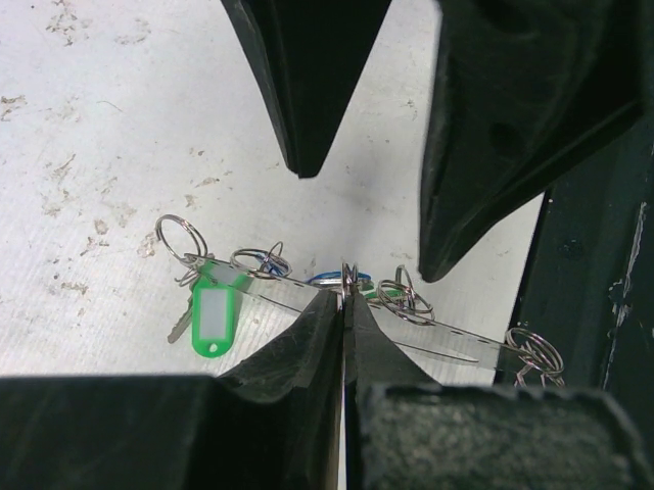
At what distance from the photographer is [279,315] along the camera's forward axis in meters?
0.269

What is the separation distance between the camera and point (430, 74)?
31.0 cm

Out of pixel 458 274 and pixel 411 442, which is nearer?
pixel 411 442

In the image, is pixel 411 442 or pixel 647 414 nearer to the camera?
pixel 411 442

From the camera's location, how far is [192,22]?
319 mm

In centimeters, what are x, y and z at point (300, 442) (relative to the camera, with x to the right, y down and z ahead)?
(-0.4, 2.9, 6.4)

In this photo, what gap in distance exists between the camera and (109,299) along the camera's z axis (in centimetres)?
27.0

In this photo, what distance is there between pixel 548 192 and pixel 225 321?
225mm

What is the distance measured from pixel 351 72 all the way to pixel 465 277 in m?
0.162

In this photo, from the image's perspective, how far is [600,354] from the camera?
0.261m

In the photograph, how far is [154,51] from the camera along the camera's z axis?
31.3cm

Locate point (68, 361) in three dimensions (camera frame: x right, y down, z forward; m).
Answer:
(-0.147, 0.067, 0.262)

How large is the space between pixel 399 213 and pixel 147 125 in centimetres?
17.5

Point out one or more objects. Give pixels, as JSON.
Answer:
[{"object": "keyring", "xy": [262, 261]}]

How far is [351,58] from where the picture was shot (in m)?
0.155

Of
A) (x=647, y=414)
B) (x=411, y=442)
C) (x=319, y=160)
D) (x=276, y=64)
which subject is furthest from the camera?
(x=647, y=414)

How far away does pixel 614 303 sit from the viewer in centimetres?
26.9

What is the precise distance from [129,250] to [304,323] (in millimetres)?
204
